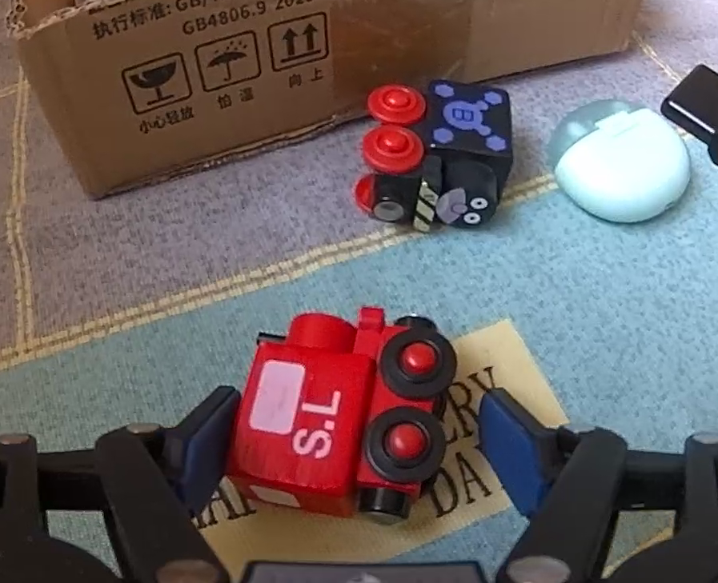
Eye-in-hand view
I'd like the distance from the camera to point (x=162, y=241).
Answer: around 7.7 in
Estimate how far from the lens point (x=225, y=224) is.
Answer: around 7.8 in
Now determine: point (x=346, y=165) or point (x=535, y=441), which is farther from the camera?
Answer: point (x=346, y=165)
Could you estimate how far point (x=554, y=142) is from the camera?
Answer: around 8.0 in
Can you tell how far point (x=467, y=274) is from the camera?
Answer: around 7.5 in
